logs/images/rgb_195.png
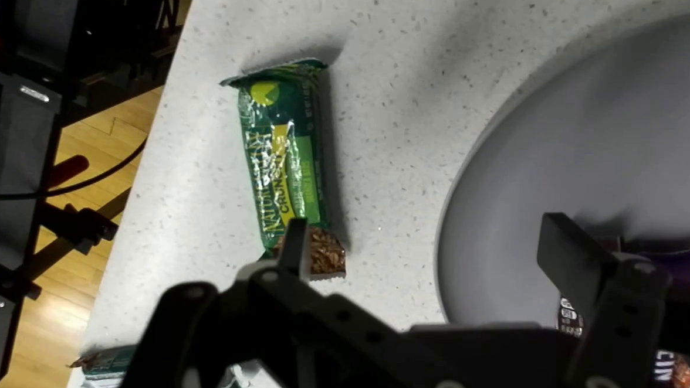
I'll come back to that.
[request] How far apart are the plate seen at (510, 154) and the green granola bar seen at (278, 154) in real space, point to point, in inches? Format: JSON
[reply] {"estimate_in": 5.1}
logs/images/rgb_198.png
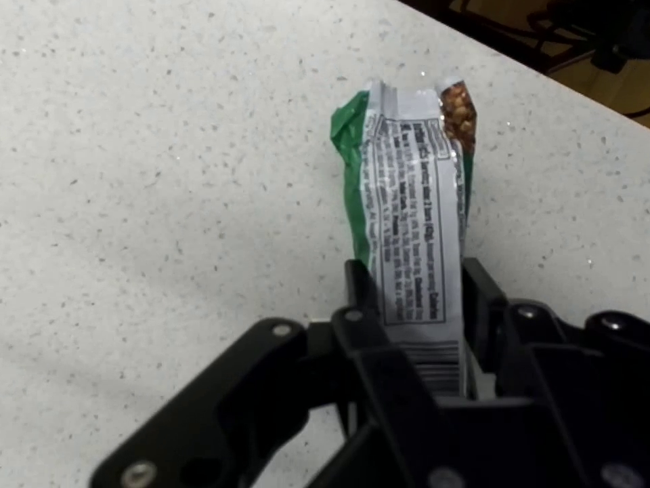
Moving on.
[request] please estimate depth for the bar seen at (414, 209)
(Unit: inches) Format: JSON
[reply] {"estimate_in": 6.1}
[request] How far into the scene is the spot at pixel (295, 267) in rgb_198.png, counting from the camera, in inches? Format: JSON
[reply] {"estimate_in": 9.5}
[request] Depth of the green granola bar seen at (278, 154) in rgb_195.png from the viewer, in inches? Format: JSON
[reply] {"estimate_in": 9.2}
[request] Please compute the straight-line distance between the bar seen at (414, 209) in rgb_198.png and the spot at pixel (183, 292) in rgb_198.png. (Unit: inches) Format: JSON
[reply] {"estimate_in": 5.3}
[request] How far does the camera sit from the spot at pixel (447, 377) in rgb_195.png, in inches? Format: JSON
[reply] {"estimate_in": 2.9}
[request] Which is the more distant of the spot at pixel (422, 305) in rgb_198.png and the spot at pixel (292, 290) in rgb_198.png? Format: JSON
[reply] {"estimate": "spot at pixel (292, 290) in rgb_198.png"}
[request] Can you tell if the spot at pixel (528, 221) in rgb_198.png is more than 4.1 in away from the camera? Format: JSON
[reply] {"estimate": true}
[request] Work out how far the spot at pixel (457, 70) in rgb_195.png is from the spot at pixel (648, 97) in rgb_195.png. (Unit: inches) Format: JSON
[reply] {"estimate_in": 3.9}
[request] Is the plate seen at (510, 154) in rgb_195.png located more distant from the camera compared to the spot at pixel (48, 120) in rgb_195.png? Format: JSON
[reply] {"estimate": false}
